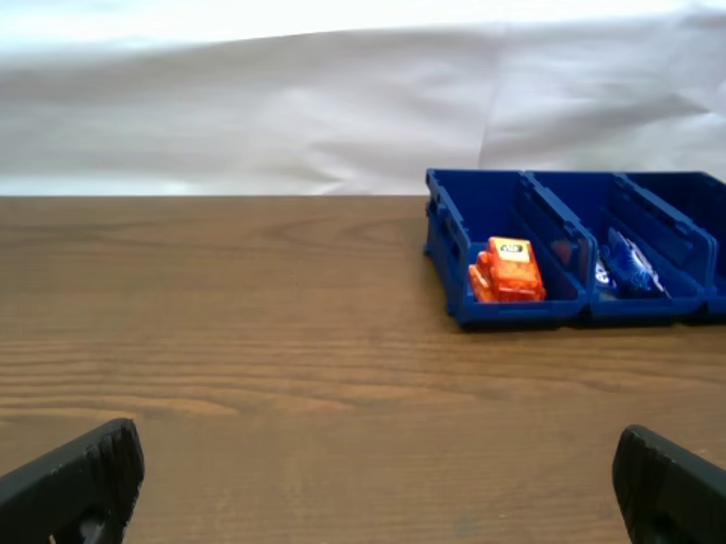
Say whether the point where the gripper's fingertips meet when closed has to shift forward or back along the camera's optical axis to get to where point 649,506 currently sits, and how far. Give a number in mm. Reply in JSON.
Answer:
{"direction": "back", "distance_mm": 17}

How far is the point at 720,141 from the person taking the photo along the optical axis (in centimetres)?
62.0

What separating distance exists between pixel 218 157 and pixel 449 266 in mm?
326

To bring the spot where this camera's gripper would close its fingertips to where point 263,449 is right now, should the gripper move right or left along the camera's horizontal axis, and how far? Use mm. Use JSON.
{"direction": "left", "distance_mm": 61}

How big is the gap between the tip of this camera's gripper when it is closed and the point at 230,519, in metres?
0.201

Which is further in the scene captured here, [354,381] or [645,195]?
[645,195]

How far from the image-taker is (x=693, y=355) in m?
0.381

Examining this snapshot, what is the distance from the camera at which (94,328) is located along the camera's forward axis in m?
0.387

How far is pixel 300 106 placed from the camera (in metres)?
0.555

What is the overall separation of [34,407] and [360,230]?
341mm

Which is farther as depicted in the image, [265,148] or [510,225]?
[265,148]

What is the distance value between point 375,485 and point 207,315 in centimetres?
20.6

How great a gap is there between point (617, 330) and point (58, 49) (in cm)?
61.3

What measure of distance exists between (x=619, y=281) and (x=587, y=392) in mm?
120

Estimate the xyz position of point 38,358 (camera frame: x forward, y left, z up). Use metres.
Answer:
(0.356, 0.236, -0.063)

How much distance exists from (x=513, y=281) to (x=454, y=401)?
113mm

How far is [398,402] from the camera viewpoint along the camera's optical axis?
33.3 cm

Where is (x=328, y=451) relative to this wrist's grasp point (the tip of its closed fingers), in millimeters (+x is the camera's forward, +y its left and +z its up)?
(201, 22, -73)

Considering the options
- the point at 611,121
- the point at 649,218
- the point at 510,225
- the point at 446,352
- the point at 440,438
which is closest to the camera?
the point at 440,438

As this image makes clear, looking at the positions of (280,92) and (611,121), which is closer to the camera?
(280,92)

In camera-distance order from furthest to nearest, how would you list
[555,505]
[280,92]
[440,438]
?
[280,92] → [440,438] → [555,505]

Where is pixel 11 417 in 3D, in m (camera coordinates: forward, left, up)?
(0.310, 0.223, -0.093)

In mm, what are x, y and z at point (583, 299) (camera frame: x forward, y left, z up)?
(374, -169, -21)

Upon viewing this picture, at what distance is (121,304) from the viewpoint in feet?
1.364

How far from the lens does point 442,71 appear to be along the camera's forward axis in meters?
0.543

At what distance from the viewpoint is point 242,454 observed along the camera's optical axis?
0.294 m

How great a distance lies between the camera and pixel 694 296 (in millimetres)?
384
